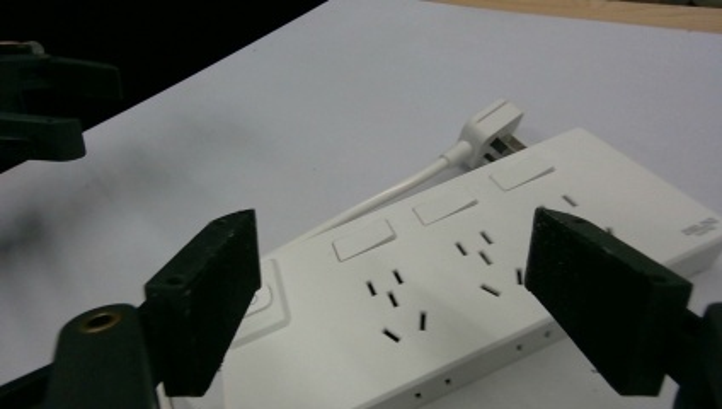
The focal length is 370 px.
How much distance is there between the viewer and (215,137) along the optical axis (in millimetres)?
327

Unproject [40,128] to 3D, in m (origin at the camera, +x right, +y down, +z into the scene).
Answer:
(-0.161, -0.038, 0.184)

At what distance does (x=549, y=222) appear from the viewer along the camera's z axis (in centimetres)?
9.0

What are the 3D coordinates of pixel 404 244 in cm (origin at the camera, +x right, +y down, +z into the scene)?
(2.1, 1.9, 17.3)

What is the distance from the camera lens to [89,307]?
22.1cm

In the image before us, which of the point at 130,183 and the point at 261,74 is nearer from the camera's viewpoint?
the point at 130,183

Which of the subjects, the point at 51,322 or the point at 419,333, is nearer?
the point at 419,333

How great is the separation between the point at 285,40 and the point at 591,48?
32.9 cm

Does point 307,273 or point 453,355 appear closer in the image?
point 453,355

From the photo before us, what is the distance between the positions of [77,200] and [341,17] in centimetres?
35.4

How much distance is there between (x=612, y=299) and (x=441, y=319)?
0.263 feet

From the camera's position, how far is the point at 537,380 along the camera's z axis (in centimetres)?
14.5

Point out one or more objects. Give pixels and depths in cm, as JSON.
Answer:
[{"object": "plug", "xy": [494, 128], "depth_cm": 20.6}, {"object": "power strip", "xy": [475, 282], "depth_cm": 15.3}]

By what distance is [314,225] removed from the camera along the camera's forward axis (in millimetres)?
229

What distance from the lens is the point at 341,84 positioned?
0.346m

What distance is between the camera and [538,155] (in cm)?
19.4

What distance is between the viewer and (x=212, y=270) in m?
0.073

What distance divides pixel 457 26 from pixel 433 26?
0.085 ft
